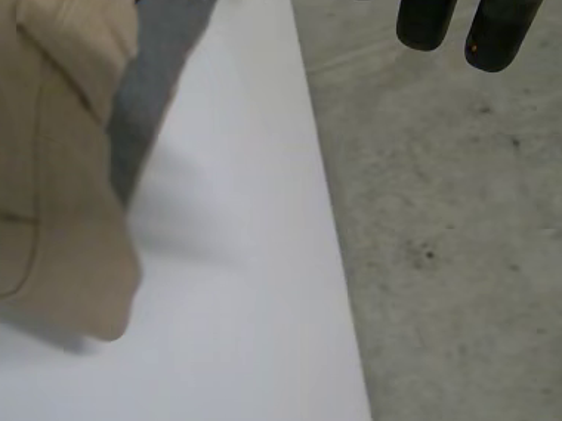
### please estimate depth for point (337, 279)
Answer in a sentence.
Judging by eye, point (337, 279) is 51.6 centimetres from the camera.

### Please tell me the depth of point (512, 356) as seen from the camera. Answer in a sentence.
The depth of point (512, 356) is 47.1 centimetres.

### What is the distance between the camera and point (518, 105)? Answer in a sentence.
Judging by eye, point (518, 105) is 50.5 centimetres from the camera.

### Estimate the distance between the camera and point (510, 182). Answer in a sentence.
Along the camera's viewing axis, point (510, 182) is 49.5 centimetres out.

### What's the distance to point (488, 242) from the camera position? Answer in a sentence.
Point (488, 242) sits 49.4 centimetres from the camera.

